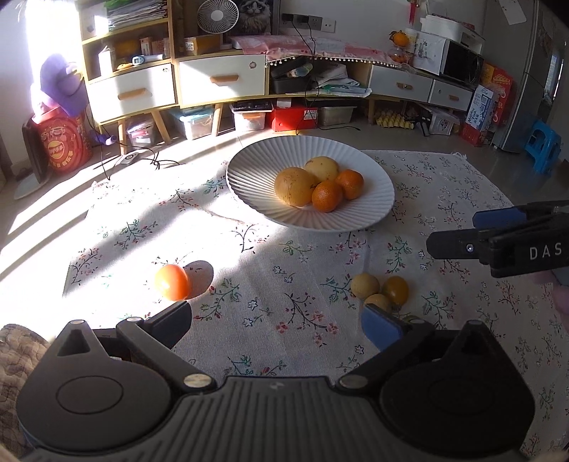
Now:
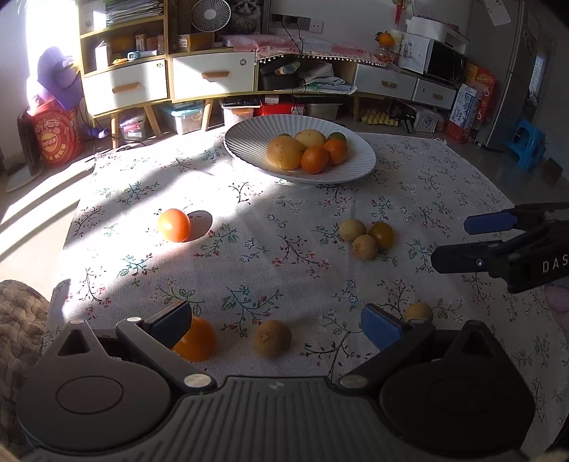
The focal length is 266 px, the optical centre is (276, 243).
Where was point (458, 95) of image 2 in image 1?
[474, 96]
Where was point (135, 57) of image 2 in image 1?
[140, 62]
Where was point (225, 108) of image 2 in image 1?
[235, 113]
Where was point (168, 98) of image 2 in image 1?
[176, 104]
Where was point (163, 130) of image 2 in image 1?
[172, 136]
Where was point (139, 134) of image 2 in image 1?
[148, 140]
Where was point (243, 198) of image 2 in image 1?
[246, 246]
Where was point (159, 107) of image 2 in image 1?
[168, 112]
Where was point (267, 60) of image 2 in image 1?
[278, 63]
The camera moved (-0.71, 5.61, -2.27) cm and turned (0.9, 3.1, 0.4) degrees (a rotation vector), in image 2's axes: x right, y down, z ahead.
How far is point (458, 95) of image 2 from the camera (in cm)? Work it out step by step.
Same point in image 1: (474, 96)
Lens distortion: too large to triangulate
Estimated depth ≈ 129.7 cm
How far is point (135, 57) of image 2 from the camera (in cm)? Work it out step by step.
Same point in image 1: (140, 62)
Lens distortion: too large to triangulate
Estimated depth ≈ 75.6 cm
